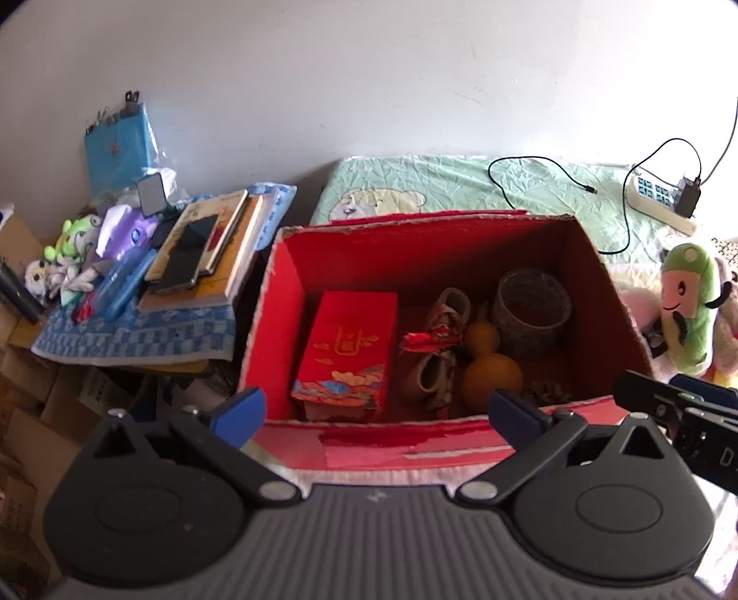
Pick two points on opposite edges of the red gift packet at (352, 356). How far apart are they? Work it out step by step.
True span ≈ 8.5 cm
Opposite edges: (304, 349), (390, 363)
Span in pixels = √((390 - 304)² + (363 - 349)²) = 87 px
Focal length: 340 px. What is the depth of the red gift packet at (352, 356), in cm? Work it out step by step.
Depth = focal length × true span / span in pixels = 340 × 8.5 / 87 = 33.2 cm
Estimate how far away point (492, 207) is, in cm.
52.9
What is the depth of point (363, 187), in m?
0.59
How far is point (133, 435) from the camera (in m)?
0.07
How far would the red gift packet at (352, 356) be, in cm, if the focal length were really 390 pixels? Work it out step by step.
Depth = focal length × true span / span in pixels = 390 × 8.5 / 87 = 38.1 cm
